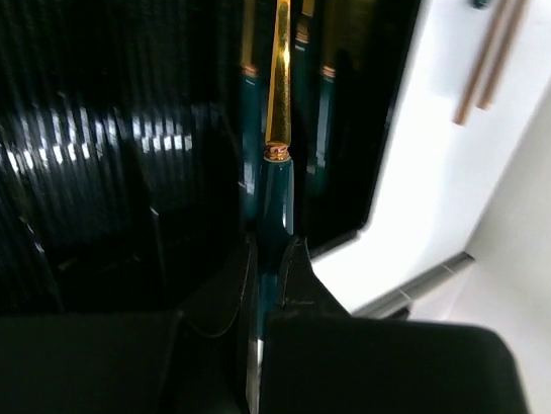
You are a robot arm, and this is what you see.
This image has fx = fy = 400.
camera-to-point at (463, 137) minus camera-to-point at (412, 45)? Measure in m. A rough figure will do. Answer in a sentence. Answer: Along the optical axis, the point at (463, 137) lies beyond the point at (412, 45) by 0.20 m.
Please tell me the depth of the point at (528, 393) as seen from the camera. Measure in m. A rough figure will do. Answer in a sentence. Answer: The z-distance from the camera to the point at (528, 393) is 0.64 m.
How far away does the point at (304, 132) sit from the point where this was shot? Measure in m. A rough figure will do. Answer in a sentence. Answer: Measured from the camera, the point at (304, 132) is 0.22 m away.
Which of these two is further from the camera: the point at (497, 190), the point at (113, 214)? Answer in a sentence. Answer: For the point at (497, 190) versus the point at (113, 214), the deeper object is the point at (497, 190).
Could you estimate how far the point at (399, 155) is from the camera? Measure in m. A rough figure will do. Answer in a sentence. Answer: The point at (399, 155) appears at a camera distance of 0.33 m.
